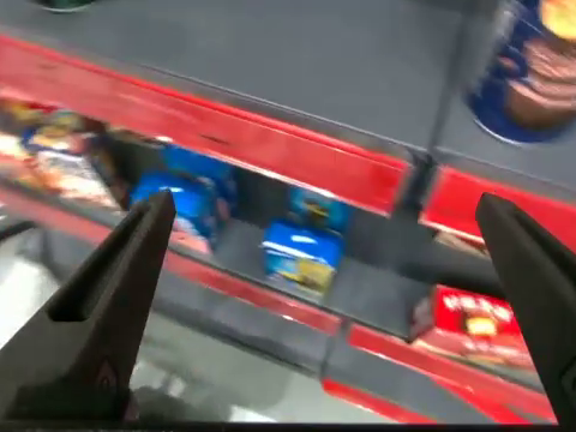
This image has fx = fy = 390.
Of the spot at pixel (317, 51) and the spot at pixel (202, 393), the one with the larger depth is the spot at pixel (202, 393).
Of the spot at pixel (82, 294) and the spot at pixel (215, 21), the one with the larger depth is the spot at pixel (215, 21).
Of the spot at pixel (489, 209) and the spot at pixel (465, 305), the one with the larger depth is the spot at pixel (465, 305).
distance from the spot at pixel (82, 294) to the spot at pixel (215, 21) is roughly 258 mm
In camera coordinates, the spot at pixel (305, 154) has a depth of 247 mm.
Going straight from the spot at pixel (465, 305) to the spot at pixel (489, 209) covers 405 mm.
